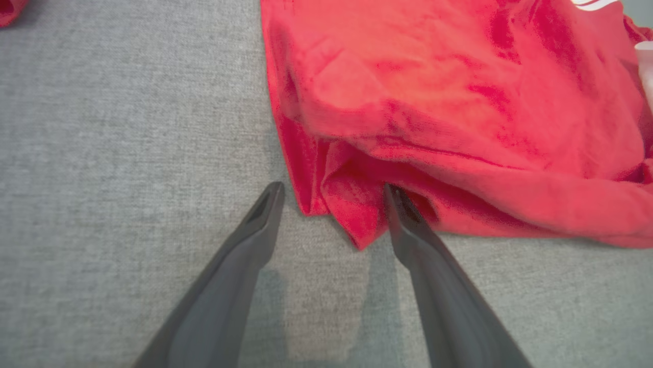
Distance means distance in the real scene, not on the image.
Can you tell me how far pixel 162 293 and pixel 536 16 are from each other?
0.28m

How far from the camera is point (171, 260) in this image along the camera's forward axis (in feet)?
0.28

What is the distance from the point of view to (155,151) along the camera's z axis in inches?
3.66

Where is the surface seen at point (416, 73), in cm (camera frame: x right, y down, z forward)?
(4.9, -5.6, 13.4)

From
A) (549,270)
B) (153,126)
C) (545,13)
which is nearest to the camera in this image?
(153,126)

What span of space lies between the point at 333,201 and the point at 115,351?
0.09m

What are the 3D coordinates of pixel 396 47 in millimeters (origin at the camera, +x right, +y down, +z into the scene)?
(39, -71, 136)

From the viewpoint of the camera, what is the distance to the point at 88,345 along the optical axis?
73 mm

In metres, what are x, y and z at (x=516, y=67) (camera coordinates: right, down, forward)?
(0.120, -0.069, 0.153)

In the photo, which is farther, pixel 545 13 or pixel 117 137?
pixel 545 13

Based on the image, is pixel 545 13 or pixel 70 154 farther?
pixel 545 13

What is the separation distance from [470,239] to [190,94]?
13.9 cm

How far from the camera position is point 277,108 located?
0.11m

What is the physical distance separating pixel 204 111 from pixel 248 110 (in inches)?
0.70

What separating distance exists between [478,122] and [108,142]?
0.17 metres

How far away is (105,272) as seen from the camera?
0.08m

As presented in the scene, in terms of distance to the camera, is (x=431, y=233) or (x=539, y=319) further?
(x=539, y=319)

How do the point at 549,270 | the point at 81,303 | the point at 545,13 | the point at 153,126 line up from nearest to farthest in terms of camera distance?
the point at 81,303, the point at 153,126, the point at 549,270, the point at 545,13

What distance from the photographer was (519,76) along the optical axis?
0.15 meters

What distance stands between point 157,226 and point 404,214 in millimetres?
86

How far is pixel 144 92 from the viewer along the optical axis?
0.324ft

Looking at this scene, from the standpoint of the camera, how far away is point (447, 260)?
0.07 meters

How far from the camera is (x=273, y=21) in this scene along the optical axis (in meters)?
0.12
